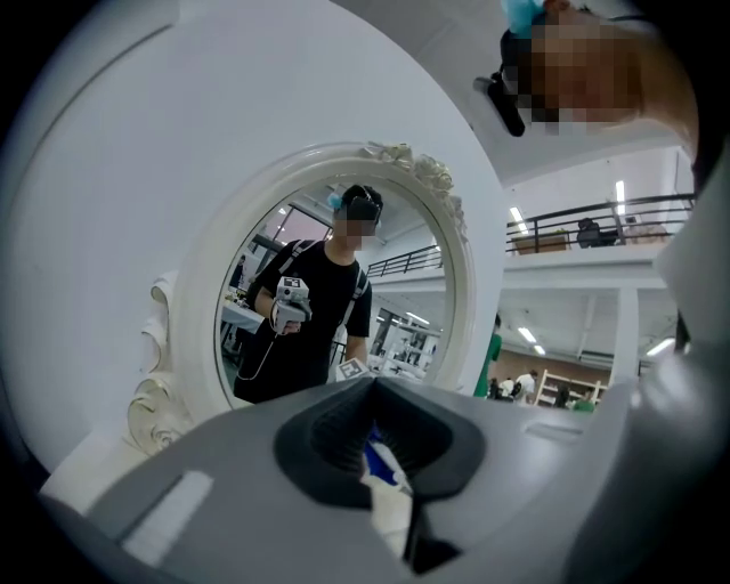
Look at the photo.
Find the distance between the spot at <354, 395> and the camera. Use millimetres. Roughly is fine.

88

Find the distance between the spot at <453, 261> and the camera. Use millimetres. Roughly is fine.

381

Find the distance between the spot at <403, 183> and the camera. Use millimetres. Roughly is fine.

307

Find the distance between the spot at <521, 285> and the camera. Use millimetres. Roughly is fine.

2055

Find the distance between the spot at <238, 233> and the camera. Use millimetres. Roughly is fine.

184

Find the distance between the spot at <463, 222> and the camera. Use millimetres. Roughly is fine.

349

How far off is the spot at <453, 261> from the spot at <238, 233>, in millimetres? Roughly is fine.

417

Check whether the distance from the camera to the spot at <504, 155> is below 1200 mm. (yes/no)

No

